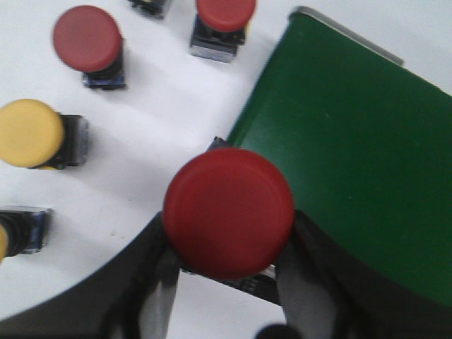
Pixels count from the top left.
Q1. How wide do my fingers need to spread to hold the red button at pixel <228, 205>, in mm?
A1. 38mm

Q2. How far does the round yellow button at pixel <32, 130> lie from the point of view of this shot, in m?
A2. 0.193m

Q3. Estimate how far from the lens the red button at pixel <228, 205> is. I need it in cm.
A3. 10.0cm

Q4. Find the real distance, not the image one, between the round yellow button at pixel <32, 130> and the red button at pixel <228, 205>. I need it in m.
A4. 0.145m

